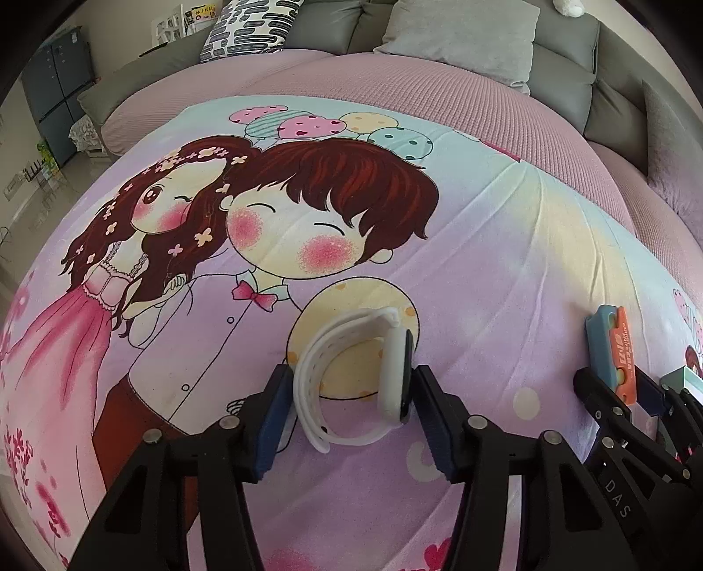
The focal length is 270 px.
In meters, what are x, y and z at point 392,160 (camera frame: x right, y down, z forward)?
(0.033, -0.111, 0.189)

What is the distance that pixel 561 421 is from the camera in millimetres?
106

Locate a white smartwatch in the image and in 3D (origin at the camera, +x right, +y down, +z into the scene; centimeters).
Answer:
(356,378), at (0.3, 3.4, 12.0)

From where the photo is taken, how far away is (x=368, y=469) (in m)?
0.10

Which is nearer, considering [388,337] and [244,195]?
[388,337]

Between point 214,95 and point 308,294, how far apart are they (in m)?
0.55

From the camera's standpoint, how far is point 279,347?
0.412 feet

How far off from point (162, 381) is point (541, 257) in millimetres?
246

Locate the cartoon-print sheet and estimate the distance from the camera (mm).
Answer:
(483,264), 147 mm

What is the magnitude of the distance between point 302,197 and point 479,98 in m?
0.40

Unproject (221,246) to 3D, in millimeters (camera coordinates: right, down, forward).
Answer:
(-79, -35, 150)

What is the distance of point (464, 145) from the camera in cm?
21.6

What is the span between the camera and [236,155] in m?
0.19

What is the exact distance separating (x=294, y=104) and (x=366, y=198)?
0.668ft

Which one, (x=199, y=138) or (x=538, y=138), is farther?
(x=538, y=138)

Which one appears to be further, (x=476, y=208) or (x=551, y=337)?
(x=476, y=208)

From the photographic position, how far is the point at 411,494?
94 millimetres

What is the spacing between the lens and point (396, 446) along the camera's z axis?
105mm

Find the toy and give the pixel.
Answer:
(615, 352)

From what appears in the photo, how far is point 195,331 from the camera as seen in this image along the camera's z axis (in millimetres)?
126
